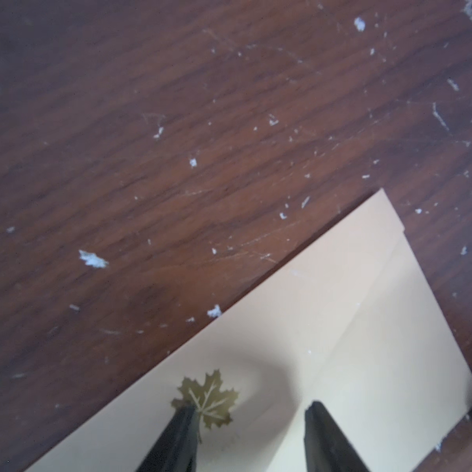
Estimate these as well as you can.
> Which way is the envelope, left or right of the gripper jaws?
right
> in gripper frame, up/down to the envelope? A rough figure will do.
up 10 mm
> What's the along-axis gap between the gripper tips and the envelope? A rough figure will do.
18 mm
